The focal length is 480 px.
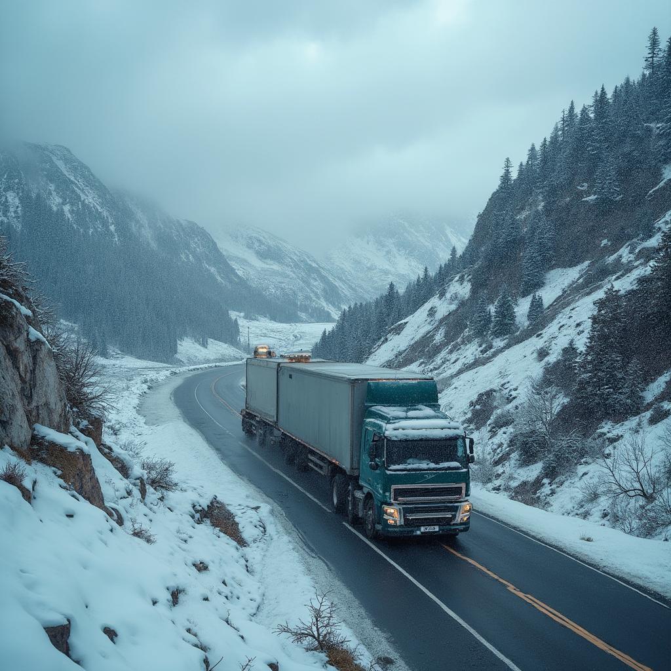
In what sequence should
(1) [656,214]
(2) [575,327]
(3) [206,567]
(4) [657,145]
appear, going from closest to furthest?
(3) [206,567] → (2) [575,327] → (1) [656,214] → (4) [657,145]

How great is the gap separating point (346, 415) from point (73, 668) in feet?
33.5

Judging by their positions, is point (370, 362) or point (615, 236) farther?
point (370, 362)

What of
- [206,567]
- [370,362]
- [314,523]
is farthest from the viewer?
[370,362]

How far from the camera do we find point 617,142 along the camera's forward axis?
57.9 m

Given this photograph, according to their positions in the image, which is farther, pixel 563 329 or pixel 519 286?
pixel 519 286

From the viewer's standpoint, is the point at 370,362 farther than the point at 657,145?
Yes

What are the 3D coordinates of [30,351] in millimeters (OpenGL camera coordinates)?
(-5887, -310, -9266)

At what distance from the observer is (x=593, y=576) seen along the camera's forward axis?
436 inches

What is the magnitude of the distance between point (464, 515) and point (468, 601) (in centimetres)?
283

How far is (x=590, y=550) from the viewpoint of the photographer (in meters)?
12.5

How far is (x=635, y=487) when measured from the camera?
53.8ft

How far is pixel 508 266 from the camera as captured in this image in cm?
5962

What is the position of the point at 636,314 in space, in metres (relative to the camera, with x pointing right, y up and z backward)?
(15.47, 1.06, -24.67)

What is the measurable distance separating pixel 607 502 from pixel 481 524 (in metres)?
4.85

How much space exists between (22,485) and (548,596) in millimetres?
10117

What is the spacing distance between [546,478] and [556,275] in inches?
1456

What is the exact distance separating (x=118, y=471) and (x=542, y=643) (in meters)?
9.87

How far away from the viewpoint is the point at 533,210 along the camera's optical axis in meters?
64.6

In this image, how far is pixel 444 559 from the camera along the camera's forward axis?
39.8ft

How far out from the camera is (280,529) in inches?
559

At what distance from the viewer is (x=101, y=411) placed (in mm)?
14359

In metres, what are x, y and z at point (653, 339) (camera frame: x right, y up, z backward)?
(15.19, -0.20, -22.92)
